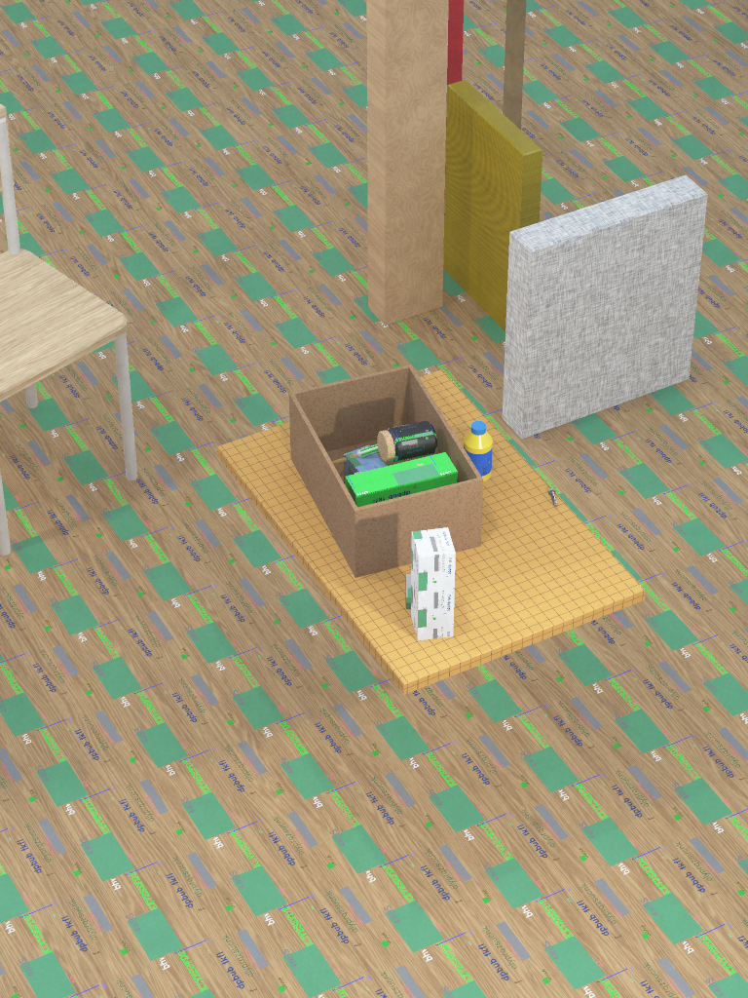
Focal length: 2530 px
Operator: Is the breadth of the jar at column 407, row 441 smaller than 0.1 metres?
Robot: Yes
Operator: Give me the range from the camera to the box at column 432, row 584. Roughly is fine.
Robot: Around 4.6 metres
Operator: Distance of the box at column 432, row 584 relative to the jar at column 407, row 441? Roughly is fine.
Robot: Around 0.4 metres
